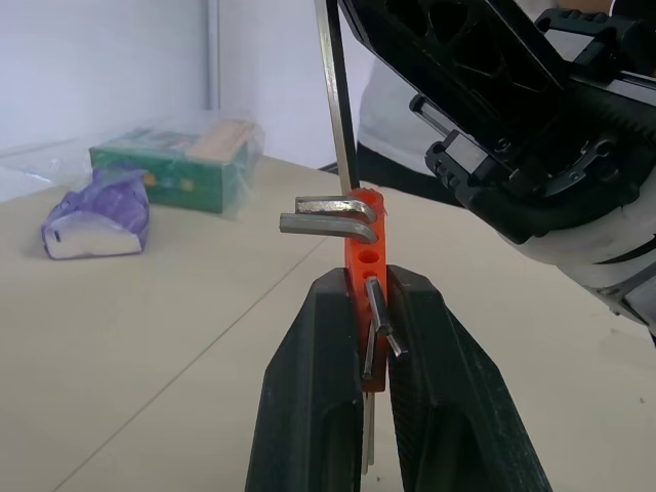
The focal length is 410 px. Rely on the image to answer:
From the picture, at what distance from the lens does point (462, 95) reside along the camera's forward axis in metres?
0.09

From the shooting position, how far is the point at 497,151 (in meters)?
0.10

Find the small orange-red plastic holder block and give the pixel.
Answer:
[364,257]

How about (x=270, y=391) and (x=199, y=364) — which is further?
(x=199, y=364)

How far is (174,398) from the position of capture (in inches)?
11.29

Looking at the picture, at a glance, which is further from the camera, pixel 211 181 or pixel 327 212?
pixel 211 181

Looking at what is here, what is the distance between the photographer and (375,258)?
89 millimetres

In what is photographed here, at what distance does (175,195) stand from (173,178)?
2.2cm

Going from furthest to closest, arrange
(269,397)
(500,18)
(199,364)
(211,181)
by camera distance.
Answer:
(211,181), (199,364), (500,18), (269,397)

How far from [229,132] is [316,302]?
587 mm

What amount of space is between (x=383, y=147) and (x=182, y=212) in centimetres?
43.1

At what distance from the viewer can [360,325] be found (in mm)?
80

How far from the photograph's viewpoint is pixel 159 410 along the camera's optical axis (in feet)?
0.91

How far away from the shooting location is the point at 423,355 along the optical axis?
2.56 inches

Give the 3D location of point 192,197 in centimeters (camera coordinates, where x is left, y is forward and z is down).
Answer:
(18.2, 54.2, -6.9)

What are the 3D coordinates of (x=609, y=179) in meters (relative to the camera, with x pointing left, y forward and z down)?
(-0.071, 0.101, -0.017)

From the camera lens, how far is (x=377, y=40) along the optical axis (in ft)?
0.27

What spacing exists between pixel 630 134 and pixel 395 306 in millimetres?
71
